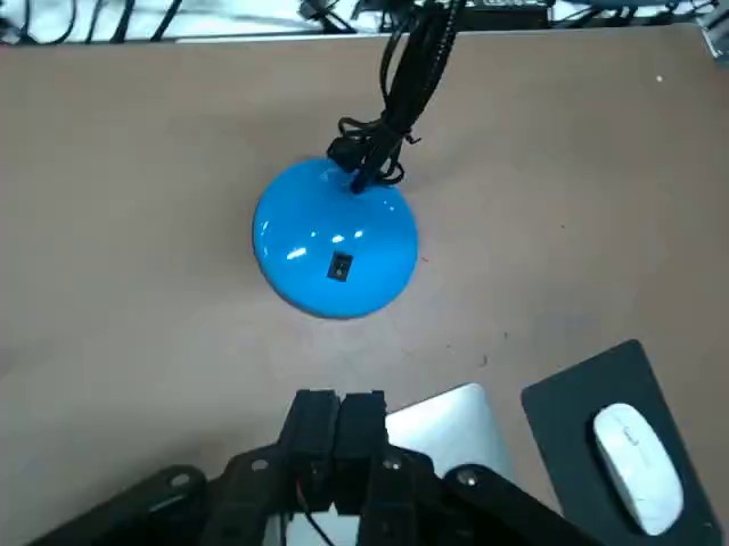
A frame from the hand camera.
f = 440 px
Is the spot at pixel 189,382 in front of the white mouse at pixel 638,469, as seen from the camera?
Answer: Yes.
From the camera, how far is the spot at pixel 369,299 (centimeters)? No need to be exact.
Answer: 35
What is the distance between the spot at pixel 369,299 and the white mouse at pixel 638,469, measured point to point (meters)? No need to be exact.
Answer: 0.28
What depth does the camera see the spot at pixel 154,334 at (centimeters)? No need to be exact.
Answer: 31
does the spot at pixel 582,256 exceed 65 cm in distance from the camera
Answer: No.
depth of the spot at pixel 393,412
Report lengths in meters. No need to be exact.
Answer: 0.35
